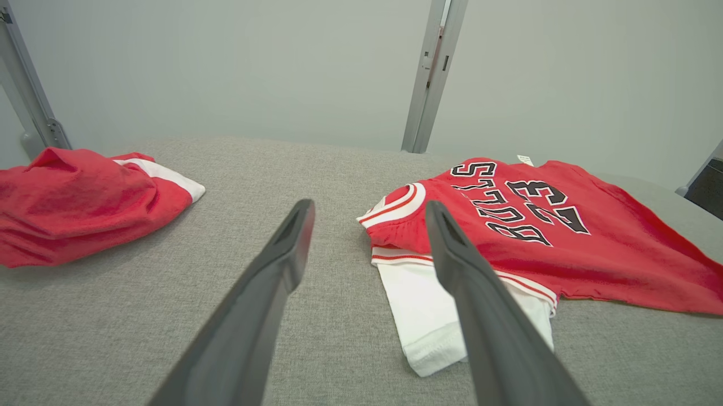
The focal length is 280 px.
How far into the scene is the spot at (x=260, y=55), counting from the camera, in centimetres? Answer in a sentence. The spot at (x=260, y=55) has a depth from the camera of 65.5 centimetres.
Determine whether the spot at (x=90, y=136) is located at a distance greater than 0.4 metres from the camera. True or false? True.
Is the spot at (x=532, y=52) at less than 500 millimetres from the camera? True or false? False.
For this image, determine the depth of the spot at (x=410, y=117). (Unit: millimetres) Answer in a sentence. The spot at (x=410, y=117) is at a depth of 750 millimetres.
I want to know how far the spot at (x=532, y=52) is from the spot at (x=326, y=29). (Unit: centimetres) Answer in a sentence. The spot at (x=532, y=52) and the spot at (x=326, y=29) are 50.8 centimetres apart.
